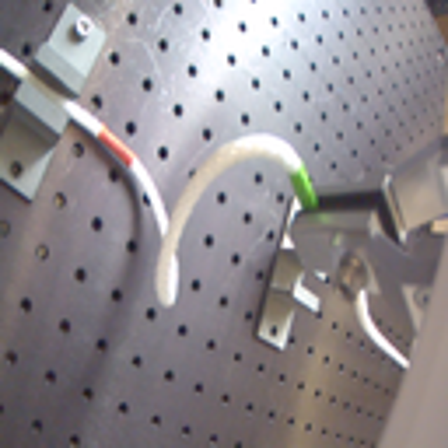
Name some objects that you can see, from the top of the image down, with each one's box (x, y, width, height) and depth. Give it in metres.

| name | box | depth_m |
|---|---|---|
| metal bracket | [0, 4, 105, 196] | 0.171 |
| gray metal clamp block | [35, 4, 70, 94] | 0.192 |
| gray metal clamp block | [0, 80, 70, 120] | 0.177 |
| white cable | [63, 102, 39, 38] | 0.192 |
| metal bracket | [259, 248, 59, 102] | 0.266 |

